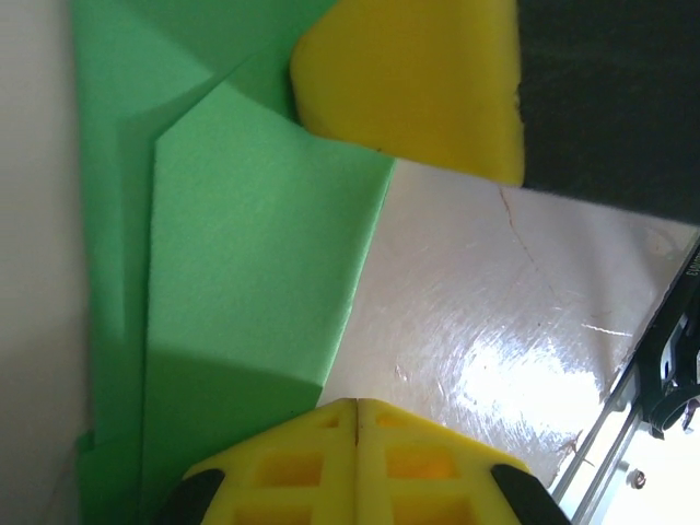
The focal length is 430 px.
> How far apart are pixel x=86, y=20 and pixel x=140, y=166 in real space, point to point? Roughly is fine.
2 centimetres
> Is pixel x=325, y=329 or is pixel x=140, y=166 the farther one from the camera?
pixel x=325, y=329
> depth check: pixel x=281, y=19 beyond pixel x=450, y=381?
no
